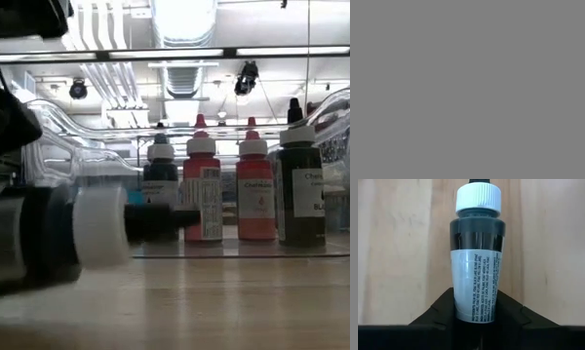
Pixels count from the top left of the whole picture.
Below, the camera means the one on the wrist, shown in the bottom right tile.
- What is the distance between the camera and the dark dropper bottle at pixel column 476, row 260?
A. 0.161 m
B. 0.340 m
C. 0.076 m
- C.
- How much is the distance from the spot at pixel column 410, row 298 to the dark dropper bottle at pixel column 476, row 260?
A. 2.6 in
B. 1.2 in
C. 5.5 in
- A.
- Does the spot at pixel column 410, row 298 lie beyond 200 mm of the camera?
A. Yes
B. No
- B.
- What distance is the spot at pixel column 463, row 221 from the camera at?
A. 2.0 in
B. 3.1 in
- B.
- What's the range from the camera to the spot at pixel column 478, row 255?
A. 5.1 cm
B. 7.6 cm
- B.
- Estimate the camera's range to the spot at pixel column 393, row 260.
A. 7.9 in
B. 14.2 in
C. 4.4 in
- C.
